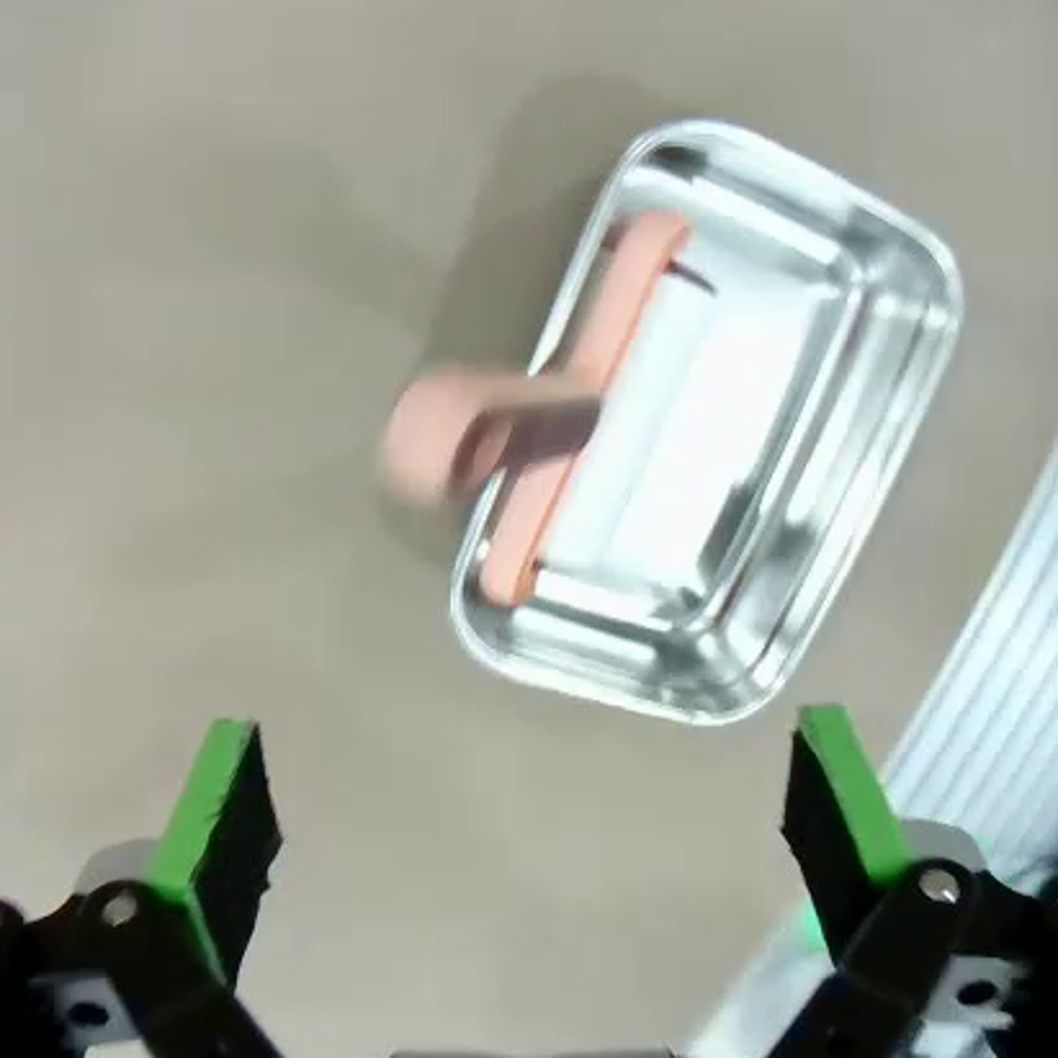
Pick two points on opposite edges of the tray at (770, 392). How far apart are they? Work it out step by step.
Physical span ≈ 18.4 cm
Opposite edges: (595, 699), (819, 168)
Span in pixels = sqrt((819 - 595)^2 + (699 - 168)^2) = 576 px
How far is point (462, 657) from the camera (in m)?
0.36
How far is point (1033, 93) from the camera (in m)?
0.32
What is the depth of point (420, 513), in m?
0.34
